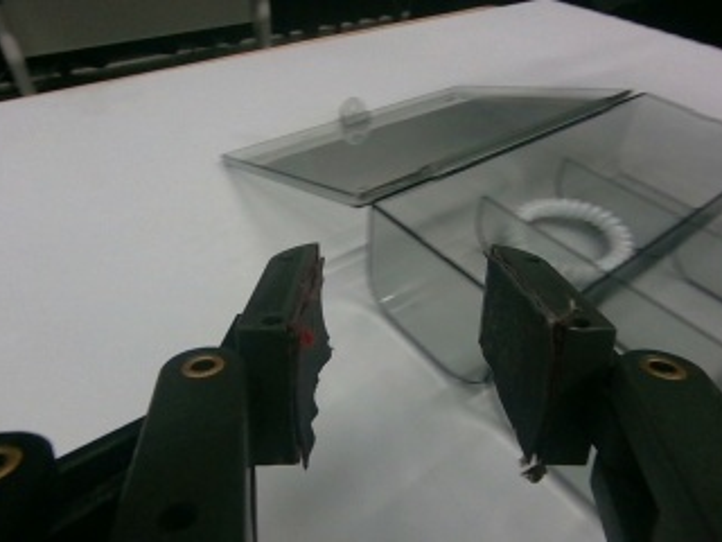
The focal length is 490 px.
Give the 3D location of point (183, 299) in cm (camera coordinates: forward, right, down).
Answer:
(19.0, -6.9, 1.1)

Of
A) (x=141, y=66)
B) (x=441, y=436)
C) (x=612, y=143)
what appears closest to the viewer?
(x=441, y=436)

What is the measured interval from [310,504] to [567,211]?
6.77 inches

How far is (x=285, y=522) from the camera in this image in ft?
0.433

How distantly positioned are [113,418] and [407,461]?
9.2 cm

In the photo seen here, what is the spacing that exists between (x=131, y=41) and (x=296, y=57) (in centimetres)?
155.1

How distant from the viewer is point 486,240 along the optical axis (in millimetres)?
216

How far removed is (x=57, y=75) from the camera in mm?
1541

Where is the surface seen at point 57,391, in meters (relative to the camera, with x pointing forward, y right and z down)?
(0.158, -0.099, 0.039)

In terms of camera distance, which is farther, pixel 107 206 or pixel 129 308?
pixel 107 206

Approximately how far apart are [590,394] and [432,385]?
0.314 ft

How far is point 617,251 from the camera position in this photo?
0.697 ft

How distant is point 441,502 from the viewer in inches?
5.43

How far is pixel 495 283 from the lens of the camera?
0.093 m

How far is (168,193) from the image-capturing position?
242 mm

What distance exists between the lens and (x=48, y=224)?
0.220m
